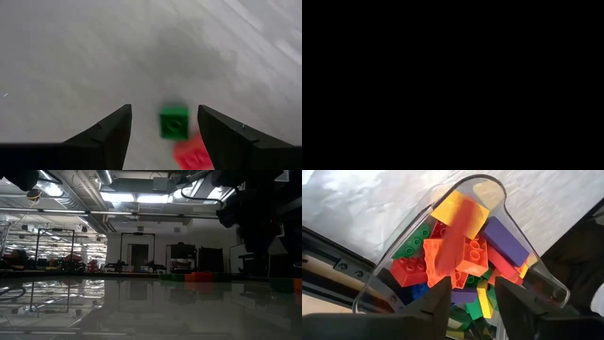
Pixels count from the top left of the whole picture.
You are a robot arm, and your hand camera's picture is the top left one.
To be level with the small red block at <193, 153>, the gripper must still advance 4.1 cm.
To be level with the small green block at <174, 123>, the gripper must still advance 4.5 cm.
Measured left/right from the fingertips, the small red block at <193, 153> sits 3.8 cm right.
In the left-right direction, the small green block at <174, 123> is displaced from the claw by 1.5 cm right.
